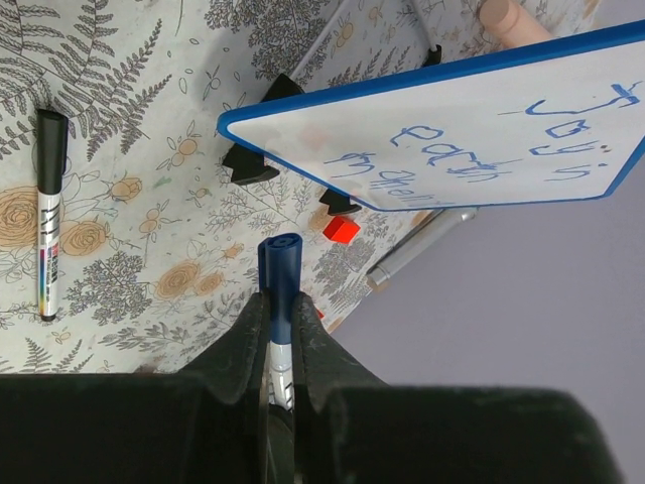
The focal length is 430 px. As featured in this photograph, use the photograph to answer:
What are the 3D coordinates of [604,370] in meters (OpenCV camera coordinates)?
(0.431, 0.198, 0.696)

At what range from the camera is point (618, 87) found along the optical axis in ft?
0.612

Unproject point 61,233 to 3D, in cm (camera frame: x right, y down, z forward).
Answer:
(-14.7, -0.5, 23.1)

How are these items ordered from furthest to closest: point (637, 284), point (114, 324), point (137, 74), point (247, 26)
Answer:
point (637, 284) → point (114, 324) → point (247, 26) → point (137, 74)

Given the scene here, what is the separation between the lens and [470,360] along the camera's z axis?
0.749 m

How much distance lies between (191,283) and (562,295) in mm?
627

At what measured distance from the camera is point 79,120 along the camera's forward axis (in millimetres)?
197

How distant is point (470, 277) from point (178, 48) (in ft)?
2.215

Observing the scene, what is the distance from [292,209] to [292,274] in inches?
10.38

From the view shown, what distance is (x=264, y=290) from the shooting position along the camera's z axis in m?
0.136

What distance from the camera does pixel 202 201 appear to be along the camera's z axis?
0.980ft

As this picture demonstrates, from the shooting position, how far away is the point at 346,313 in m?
0.769

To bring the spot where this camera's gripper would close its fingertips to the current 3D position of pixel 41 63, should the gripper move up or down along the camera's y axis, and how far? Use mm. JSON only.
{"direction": "up", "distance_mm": 94}

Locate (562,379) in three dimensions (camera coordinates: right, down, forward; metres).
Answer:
(0.376, 0.217, 0.707)

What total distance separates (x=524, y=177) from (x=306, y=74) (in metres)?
0.179

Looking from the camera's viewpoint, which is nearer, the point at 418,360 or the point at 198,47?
the point at 198,47

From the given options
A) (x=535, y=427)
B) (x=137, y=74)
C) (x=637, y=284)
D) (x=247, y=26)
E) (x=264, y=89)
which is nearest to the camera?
(x=535, y=427)

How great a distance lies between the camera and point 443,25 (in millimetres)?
372

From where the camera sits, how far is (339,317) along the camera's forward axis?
761 mm

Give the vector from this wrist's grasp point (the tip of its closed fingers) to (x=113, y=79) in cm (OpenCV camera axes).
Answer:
(-8.4, -9.7, 4.8)

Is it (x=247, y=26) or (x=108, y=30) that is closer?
(x=108, y=30)

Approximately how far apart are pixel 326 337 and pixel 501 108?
0.160m

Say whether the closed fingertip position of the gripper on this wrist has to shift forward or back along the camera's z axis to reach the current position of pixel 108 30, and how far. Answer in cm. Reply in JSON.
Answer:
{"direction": "forward", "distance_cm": 3.2}

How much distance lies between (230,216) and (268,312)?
22.8cm

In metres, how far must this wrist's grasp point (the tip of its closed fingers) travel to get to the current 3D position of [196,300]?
0.258

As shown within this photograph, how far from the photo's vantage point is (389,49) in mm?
340
